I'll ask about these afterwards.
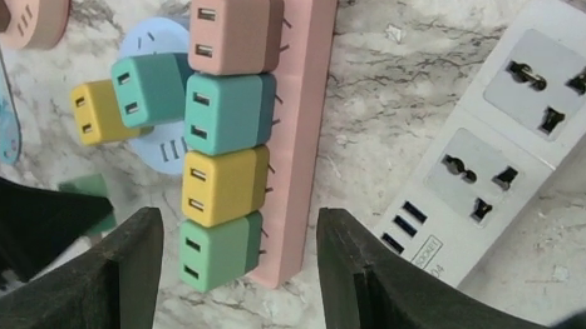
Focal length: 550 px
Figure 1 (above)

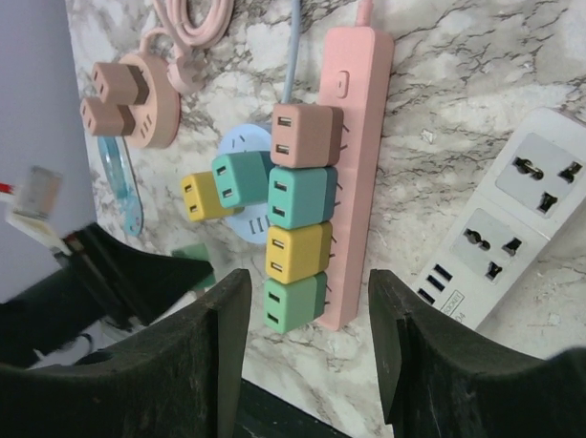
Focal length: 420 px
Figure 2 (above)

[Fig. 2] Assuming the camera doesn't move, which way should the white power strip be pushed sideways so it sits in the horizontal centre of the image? left
